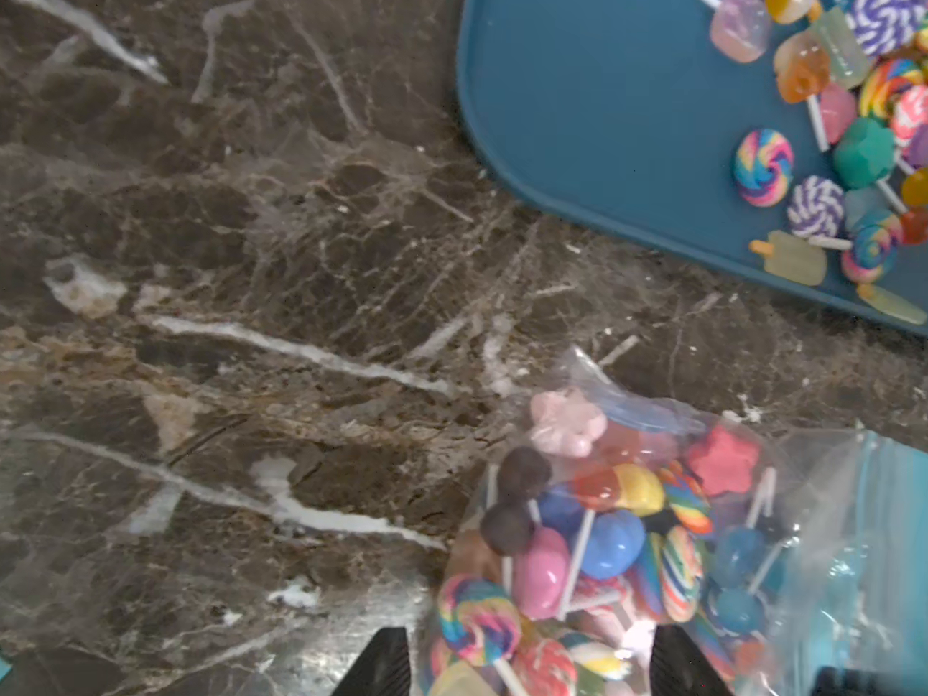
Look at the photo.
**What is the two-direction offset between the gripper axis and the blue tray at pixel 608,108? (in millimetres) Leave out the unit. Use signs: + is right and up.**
27, 92

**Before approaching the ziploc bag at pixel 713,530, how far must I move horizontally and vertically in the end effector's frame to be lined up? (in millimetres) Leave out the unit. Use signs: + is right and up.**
64, -28

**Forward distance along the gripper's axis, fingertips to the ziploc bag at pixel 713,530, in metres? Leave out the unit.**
0.063

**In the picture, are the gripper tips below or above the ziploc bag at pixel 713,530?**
below

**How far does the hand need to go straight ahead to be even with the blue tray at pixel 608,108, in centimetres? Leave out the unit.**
12.0

